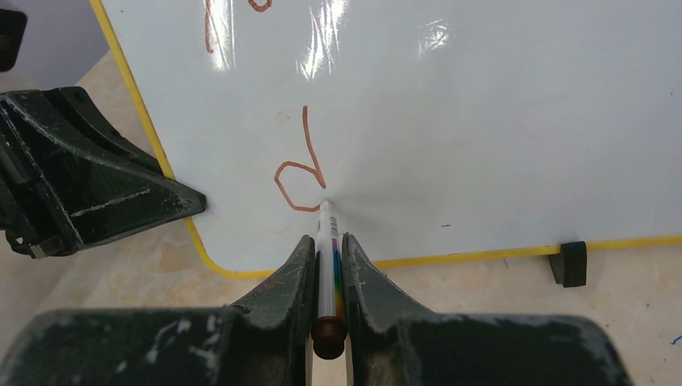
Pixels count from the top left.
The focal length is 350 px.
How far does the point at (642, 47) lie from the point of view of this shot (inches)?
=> 6.1 inches.
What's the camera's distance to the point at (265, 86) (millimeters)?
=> 191 millimeters.
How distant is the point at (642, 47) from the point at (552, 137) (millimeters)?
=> 51 millimeters.
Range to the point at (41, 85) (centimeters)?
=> 49.1 centimeters.
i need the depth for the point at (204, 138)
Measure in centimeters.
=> 21.1 centimeters.
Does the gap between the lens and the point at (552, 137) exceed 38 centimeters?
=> No.
